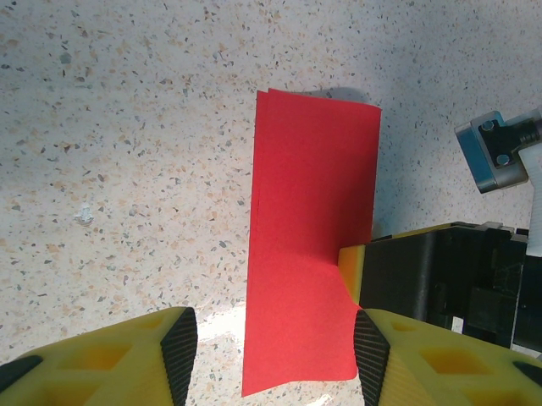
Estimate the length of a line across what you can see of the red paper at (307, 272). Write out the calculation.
Physical size ≈ 19.5 cm
Opposite edges: (300, 379), (319, 98)
Size in the image = √((319 - 300)² + (379 - 98)²) = 282 px
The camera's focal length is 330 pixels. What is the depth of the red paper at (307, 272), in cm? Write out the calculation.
Depth = focal length × physical size / size in the image = 330 × 19.5 / 282 = 22.8 cm
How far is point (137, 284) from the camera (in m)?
0.168
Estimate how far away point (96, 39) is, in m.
0.151
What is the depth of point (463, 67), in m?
0.311
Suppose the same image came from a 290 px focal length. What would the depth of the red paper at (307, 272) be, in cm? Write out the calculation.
Depth = focal length × physical size / size in the image = 290 × 19.5 / 282 = 20.1 cm
